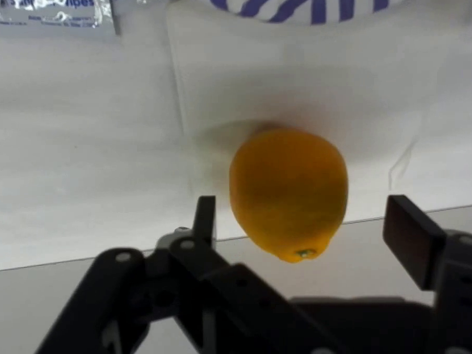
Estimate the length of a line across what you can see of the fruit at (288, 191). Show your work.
Real size ≈ 6.1 cm
Edges: (231, 163), (343, 219)
Size in the image = √((343 - 231)² + (219 - 163)²) = 125 px
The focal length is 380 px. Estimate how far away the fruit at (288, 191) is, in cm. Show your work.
Distance from the camera = focal length × real size / size in the image = 380 × 6.1 / 125 = 18.5 cm
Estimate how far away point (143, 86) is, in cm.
19.3
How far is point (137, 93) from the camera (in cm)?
19.6
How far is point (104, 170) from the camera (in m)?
0.232
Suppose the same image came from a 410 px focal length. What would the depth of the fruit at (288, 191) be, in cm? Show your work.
Distance from the camera = focal length × real size / size in the image = 410 × 6.1 / 125 = 20.0 cm
